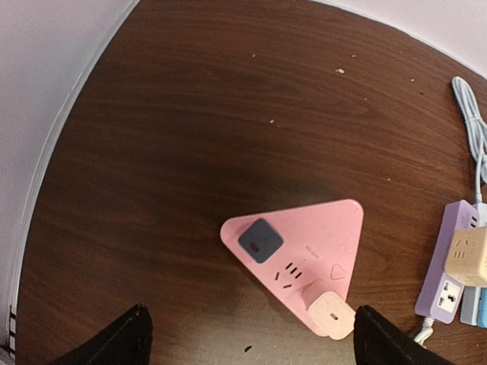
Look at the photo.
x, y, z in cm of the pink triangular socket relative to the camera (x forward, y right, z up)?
[22.4, 4.6, -5.5]
